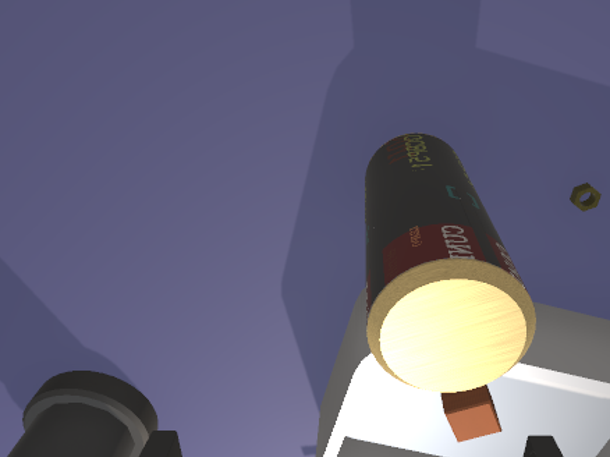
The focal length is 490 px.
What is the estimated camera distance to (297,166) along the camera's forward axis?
26.9 centimetres

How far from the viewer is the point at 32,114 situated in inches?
10.72

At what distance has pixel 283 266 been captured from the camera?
301mm

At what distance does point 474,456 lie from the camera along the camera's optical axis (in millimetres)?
360

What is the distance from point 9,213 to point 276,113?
0.173 meters

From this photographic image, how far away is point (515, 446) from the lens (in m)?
0.351

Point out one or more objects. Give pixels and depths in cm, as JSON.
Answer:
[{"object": "nut", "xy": [589, 201], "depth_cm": 25.6}, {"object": "can", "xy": [438, 272], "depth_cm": 13.9}, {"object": "block", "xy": [471, 413], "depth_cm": 29.9}]

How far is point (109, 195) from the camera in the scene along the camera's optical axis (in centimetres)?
29.0

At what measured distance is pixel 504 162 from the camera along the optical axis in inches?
10.04

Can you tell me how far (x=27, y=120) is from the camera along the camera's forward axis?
27.4 cm

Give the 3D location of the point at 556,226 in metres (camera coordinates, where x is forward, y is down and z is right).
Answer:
(0.269, -0.001, 0.145)

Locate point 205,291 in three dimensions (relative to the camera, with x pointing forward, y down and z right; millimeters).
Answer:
(316, 40, -62)
